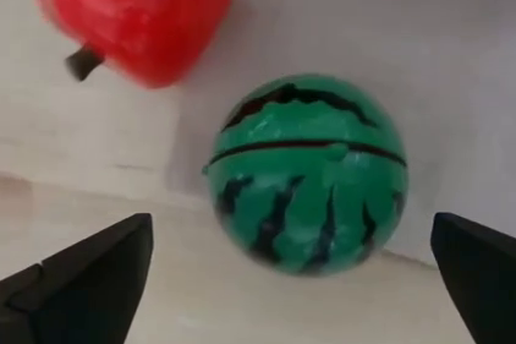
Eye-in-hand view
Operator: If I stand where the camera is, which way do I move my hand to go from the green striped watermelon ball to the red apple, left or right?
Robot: left
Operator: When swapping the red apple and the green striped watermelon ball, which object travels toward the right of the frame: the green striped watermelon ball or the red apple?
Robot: the red apple
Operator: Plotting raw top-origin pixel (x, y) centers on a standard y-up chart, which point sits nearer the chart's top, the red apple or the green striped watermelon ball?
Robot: the green striped watermelon ball
